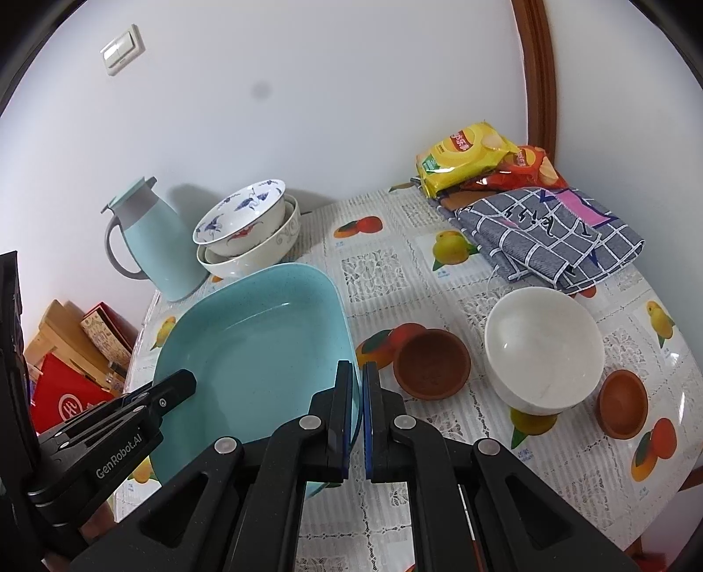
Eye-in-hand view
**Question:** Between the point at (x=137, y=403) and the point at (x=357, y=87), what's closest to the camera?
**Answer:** the point at (x=137, y=403)

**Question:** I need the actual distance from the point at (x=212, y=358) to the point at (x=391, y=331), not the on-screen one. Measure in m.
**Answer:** 0.191 m

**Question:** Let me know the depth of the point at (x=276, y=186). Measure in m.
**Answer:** 0.434 m

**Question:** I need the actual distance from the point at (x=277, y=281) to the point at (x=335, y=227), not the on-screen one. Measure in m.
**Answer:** 0.315 m

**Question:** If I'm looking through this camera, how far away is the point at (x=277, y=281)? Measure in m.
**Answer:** 0.168 m

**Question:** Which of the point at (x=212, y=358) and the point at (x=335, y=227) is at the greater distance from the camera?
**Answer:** the point at (x=335, y=227)

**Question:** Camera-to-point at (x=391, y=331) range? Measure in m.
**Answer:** 0.298 m

